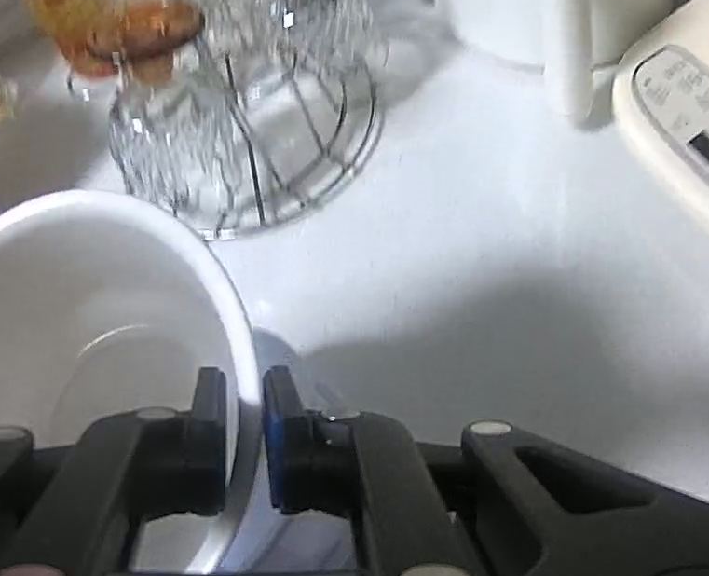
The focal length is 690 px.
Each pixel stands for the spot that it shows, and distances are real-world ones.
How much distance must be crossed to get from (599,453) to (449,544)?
0.807 ft

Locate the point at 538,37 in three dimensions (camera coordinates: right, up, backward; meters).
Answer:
(0.109, 0.138, -0.366)

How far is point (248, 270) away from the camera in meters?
0.38

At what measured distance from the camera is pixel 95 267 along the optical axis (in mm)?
165

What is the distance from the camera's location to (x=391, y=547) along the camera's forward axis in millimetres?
65

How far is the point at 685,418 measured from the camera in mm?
281

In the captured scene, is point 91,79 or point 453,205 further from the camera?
point 91,79

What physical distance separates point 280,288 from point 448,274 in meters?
0.09

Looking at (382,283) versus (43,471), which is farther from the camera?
(382,283)

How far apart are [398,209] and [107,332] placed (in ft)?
0.72

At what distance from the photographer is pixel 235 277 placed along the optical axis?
376mm

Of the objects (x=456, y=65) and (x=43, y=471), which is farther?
(x=456, y=65)

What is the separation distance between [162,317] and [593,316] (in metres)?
0.22

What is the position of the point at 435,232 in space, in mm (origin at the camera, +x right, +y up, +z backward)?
(43, 28, -359)

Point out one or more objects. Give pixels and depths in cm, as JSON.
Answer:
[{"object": "bowl", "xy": [75, 323], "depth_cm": 17.7}]

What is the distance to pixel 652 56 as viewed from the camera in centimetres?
33.5

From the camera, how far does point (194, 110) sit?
32.5 cm

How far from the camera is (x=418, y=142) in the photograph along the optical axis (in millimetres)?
392
